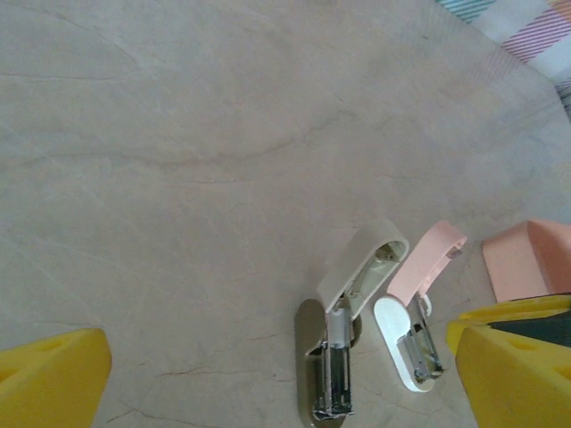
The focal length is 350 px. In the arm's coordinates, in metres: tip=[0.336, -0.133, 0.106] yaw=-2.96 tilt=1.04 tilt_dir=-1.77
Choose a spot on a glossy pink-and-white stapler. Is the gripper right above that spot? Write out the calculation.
Glossy pink-and-white stapler: at (401, 323)
Where the gripper would land: (179, 367)
Gap right in the picture ~ 0.127 m
Gap up in the picture ~ 0.028 m
Picture right, in the arm's axes = (cos(yaw), sin(yaw)) = (cos(-2.96), sin(-2.96)) = (-0.984, -0.181)
Picture up, in the arm's axes = (-sin(yaw), cos(yaw)) = (0.181, -0.984)
Move = gap right * picture right + gap up * picture up = 0.127 * (-0.984, -0.181) + 0.028 * (0.181, -0.984) = (-0.120, -0.051) m
New position = tip + move = (0.336, -0.133) + (-0.120, -0.051) = (0.216, -0.184) m
Distance to move = sqrt((-0.120)**2 + (-0.051)**2) = 0.130 m
Lined up (within 0.02 m)? 0.130 >= 0.02, so no
